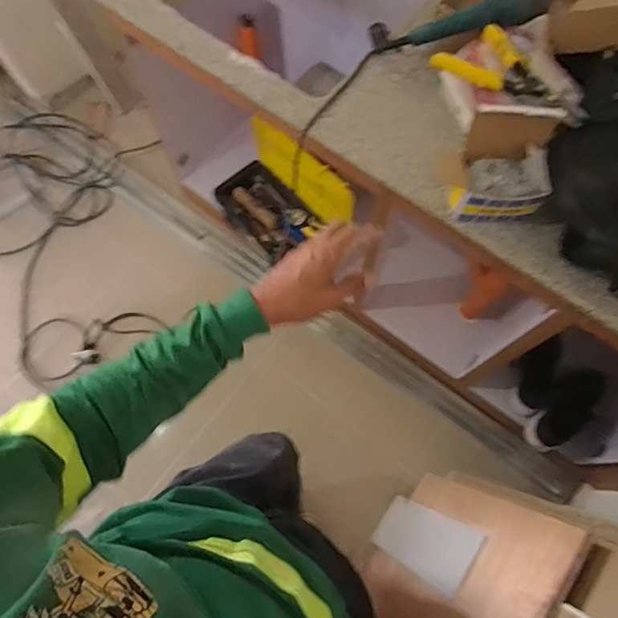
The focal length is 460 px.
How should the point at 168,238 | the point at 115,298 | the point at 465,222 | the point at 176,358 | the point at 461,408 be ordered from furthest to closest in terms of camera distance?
the point at 168,238 → the point at 115,298 → the point at 461,408 → the point at 465,222 → the point at 176,358

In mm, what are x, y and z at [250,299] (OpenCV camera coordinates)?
(-63, -10, 492)

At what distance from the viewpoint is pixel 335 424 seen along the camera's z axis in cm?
152.8

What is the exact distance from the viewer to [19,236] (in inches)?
67.15

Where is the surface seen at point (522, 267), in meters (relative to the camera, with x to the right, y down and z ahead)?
(0.341, -0.066, 0.741)

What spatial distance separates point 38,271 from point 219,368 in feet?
4.722

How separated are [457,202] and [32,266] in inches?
59.50

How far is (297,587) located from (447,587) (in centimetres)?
81.0

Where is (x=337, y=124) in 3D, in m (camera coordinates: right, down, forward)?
(0.051, -0.333, 0.833)

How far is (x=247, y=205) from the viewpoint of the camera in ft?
4.907

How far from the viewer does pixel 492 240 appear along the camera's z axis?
75.5 cm

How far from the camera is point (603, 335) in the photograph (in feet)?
2.540

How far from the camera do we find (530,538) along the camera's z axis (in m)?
0.945

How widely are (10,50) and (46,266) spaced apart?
0.834 m

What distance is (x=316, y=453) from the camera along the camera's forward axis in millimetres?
1512

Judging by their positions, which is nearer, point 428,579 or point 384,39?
point 384,39

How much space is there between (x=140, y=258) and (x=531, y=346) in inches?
54.30

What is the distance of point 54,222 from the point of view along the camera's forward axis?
1.682 m

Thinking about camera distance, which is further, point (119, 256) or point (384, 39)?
point (119, 256)

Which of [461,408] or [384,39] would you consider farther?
[461,408]

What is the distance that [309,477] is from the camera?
58.84 inches

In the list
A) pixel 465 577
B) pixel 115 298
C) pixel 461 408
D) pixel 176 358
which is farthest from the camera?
pixel 115 298

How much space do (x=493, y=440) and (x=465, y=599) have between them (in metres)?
0.548
